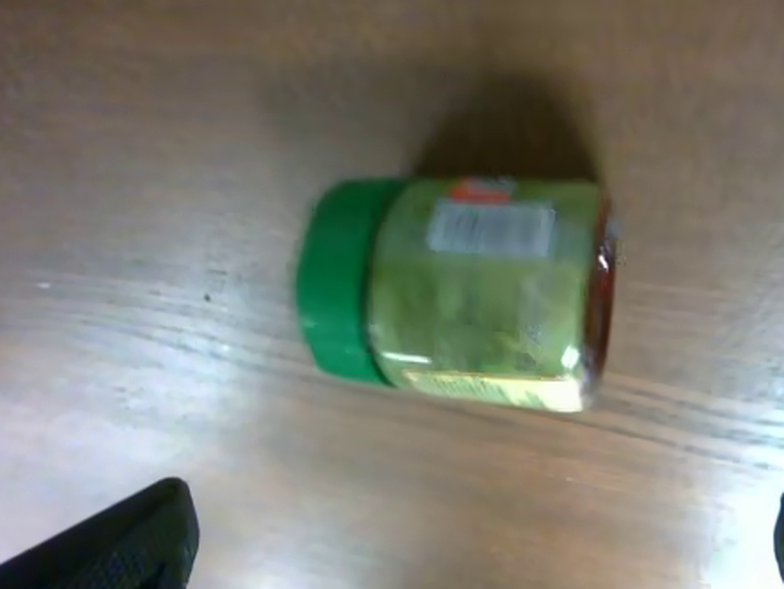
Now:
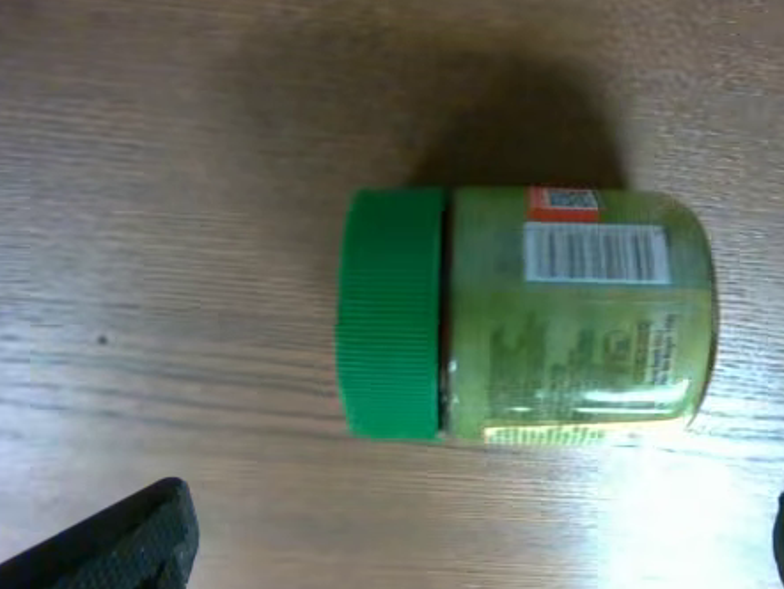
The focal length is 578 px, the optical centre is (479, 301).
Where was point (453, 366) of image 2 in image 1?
[374, 319]
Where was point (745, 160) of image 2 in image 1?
[714, 157]
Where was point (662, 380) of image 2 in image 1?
[537, 341]
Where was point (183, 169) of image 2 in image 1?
[251, 170]
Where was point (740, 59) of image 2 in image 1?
[696, 60]
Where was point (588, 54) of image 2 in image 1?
[549, 64]
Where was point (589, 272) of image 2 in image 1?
[481, 245]
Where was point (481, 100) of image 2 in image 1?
[462, 109]
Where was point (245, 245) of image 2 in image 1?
[295, 230]
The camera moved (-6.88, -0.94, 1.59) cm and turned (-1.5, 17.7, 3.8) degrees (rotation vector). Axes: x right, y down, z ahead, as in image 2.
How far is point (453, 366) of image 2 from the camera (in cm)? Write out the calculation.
In image 1: (374, 319)
Lens distortion: small
Without the rotation = (374, 319) rotated by (1.5, -17.7, -3.8) degrees = (173, 319)
Shift in x = 173 − 453 = -280 px
Pixels from centre = 173 − 479 = -306 px
Depth = (focal length × move right − pixels from centre × move ahead) / shift = (578 × (-6.88) − (-306) × 1.59) / (-280) = (-3976.64 − (-486.54)) / (-280) = -3490.1 / (-280) = 12.5 cm
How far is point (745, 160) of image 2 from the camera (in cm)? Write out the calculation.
In image 1: (714, 157)
Lens distortion: small
Without the rotation = (714, 157) rotated by (1.5, -17.7, -3.8) degrees = (515, 143)
Shift in x = 515 − 745 = -230 px
Pixels from centre = 515 − 479 = 36 px
Depth = (focal length × move right − pixels from centre × move ahead) / shift = (578 × (-6.88) − 36 × 1.59) / (-230) = (-3976.64 − 57.24) / (-230) = -4033.88 / (-230) = 17.5 cm
